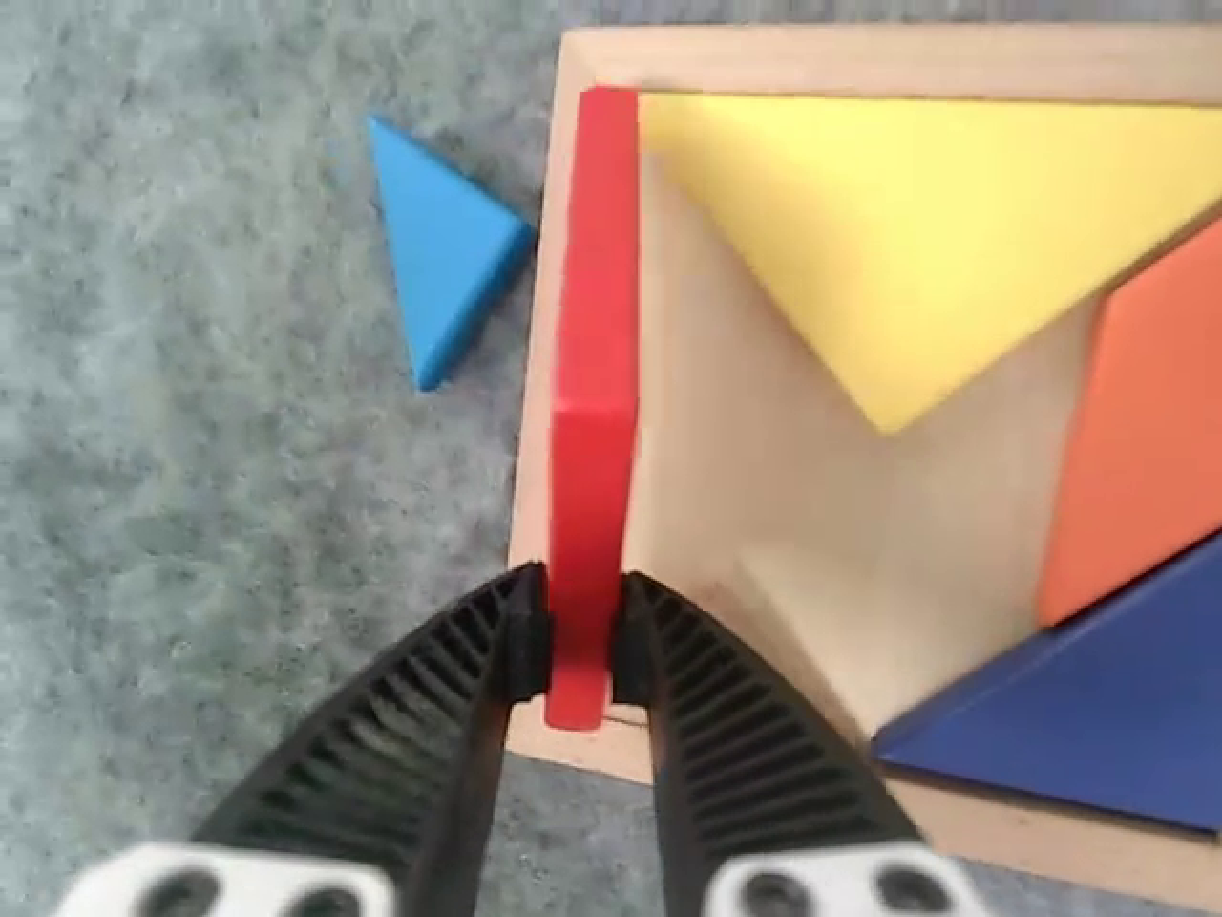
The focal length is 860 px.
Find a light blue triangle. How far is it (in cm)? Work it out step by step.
Location: (443, 239)
Opposite edges: (389, 255), (530, 227)
Span in the image = √((530 − 389)² + (255 − 227)²) = 144 px
True span ≈ 2.6 cm
Depth = focal length × true span ÷ span in the image = 860 × 2.6 ÷ 144 = 15.5 cm
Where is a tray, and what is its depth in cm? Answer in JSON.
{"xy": [858, 54], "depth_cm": 12.9}
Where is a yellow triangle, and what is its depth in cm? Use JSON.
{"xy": [934, 232], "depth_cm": 12.7}
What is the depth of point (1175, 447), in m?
0.120
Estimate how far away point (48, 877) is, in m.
0.197
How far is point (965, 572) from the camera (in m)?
0.135
